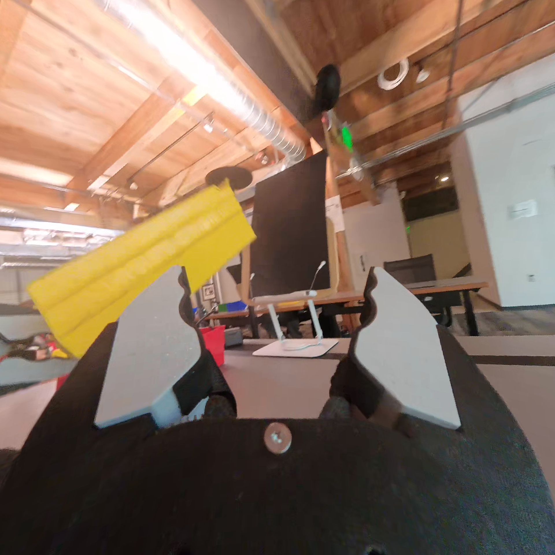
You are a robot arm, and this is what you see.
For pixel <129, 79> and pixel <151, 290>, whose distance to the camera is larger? I'd go with pixel <129, 79>.
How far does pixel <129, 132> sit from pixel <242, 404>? I'd say 3.97 metres.
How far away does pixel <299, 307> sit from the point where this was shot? 2.01 metres or so.
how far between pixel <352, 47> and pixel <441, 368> I'd say 3.78 metres.
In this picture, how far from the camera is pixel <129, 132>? 3.12 metres, roughly.
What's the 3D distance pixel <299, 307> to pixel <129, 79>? Somewhere around 3.11 metres.
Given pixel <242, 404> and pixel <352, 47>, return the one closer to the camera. Pretty sure it's pixel <242, 404>.
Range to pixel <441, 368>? Somewhere near 0.07 metres.
